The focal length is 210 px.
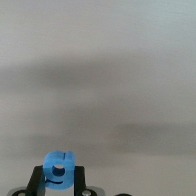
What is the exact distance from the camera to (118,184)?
0.221 metres

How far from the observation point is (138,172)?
214mm

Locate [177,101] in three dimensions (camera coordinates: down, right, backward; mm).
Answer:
(3, 69, -189)

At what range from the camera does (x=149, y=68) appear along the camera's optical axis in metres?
0.184

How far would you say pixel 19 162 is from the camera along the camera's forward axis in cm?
23.0

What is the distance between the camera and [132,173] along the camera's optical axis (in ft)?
0.707

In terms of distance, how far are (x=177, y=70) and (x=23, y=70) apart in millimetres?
142

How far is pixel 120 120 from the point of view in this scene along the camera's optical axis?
0.658ft

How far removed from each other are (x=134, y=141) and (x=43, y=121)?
0.095 meters

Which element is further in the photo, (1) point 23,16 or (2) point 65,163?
(1) point 23,16

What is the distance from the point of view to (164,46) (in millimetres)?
178

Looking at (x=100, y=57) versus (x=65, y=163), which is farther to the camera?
(x=100, y=57)

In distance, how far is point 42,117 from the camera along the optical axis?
21.0cm

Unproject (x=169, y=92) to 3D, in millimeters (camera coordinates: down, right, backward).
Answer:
(-5, 62, -188)

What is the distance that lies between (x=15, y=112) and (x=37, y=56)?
6.7cm

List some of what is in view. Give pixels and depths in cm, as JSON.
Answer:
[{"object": "small blue letter", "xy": [59, 170], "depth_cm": 15.4}]

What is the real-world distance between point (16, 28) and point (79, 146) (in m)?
0.133
